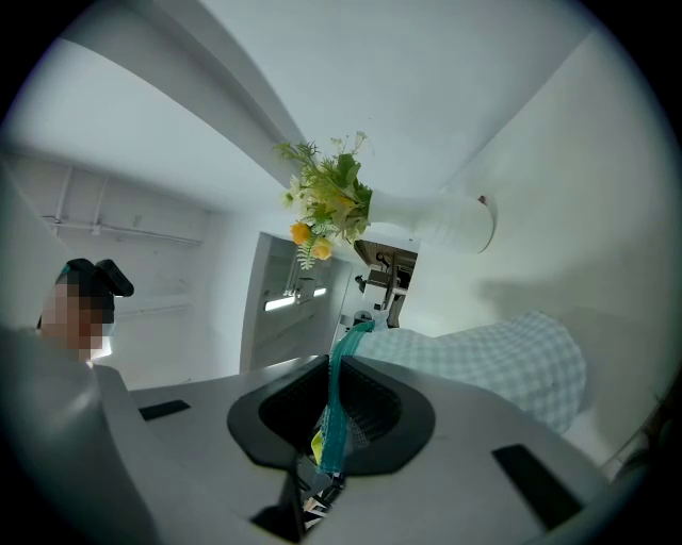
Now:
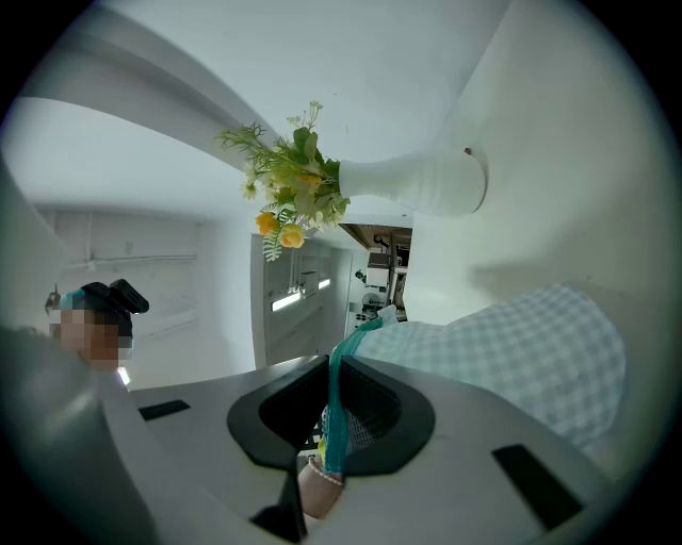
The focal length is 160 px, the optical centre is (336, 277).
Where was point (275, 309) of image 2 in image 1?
[268, 309]
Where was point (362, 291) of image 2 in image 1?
[357, 305]
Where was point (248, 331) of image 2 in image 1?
[239, 326]
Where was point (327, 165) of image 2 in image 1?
[361, 191]
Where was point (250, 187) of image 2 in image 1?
[289, 197]
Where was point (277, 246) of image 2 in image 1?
[310, 257]
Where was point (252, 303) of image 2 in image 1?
[247, 299]
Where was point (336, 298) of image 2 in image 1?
[329, 308]
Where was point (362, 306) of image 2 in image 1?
[354, 320]
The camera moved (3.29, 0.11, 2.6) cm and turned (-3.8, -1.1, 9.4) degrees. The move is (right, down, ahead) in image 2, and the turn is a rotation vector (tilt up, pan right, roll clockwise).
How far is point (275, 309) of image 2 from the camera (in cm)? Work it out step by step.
Match in image 1: (268, 309)
Lens distortion: small
Corrected for the turn = (268, 309) rotated by (3.8, 1.1, -9.4) degrees = (278, 308)
Disparity in x = 278 - 275 = 3 px, too small to triangulate
Depth ~ 334.0 cm
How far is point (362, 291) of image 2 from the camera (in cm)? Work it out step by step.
Match in image 1: (357, 305)
Lens distortion: small
Corrected for the turn = (357, 305) rotated by (3.8, 1.1, -9.4) degrees = (363, 290)
Disparity in x = 363 - 362 = 1 px, too small to triangulate
Depth ~ 490.5 cm
